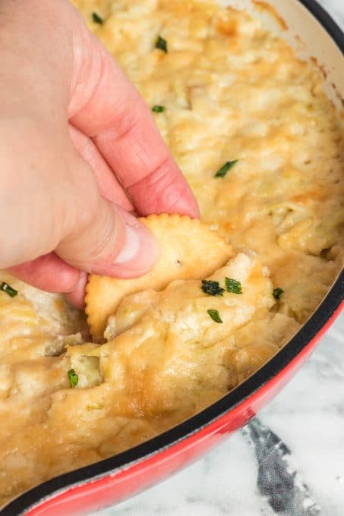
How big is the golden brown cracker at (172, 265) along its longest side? roughly 45 millimeters
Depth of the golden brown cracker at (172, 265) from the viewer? roughly 313 millimeters
